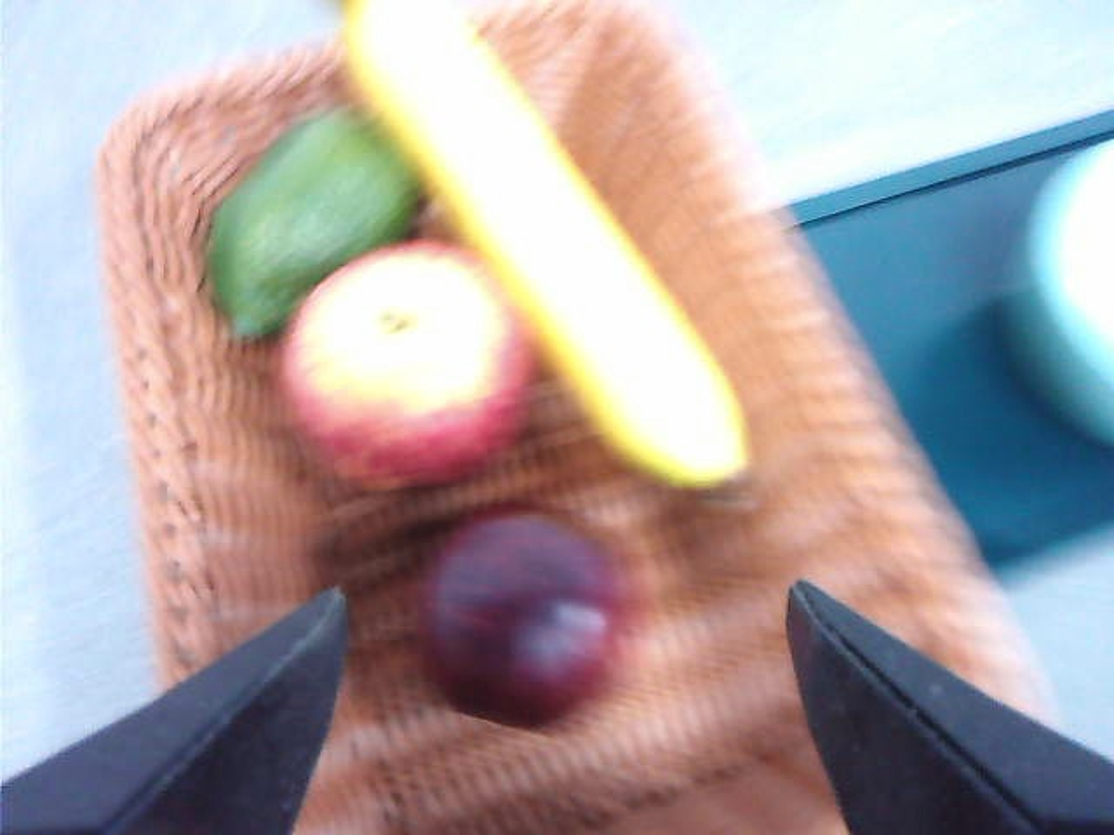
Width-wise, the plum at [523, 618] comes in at 2.0 in.
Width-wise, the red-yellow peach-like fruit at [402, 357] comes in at 2.5 in.
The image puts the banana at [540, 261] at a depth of 9.7 in.
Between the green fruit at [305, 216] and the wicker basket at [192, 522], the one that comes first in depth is the wicker basket.
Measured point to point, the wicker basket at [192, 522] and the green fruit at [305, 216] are 3.9 in apart.
